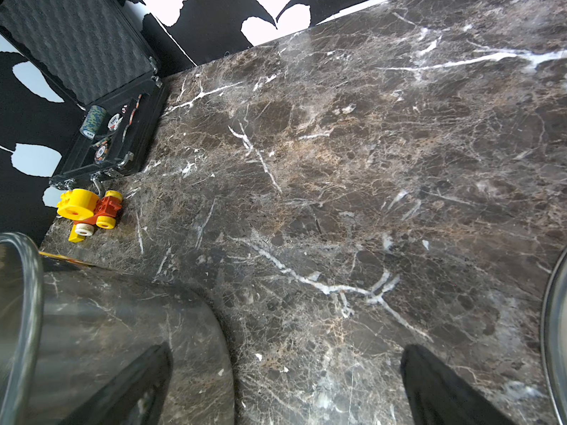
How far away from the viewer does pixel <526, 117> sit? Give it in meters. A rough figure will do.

approximately 0.21 meters

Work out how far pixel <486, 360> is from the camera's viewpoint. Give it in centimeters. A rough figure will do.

approximately 16 centimeters

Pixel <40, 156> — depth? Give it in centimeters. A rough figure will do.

approximately 56 centimeters

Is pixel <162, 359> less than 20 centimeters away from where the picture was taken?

yes

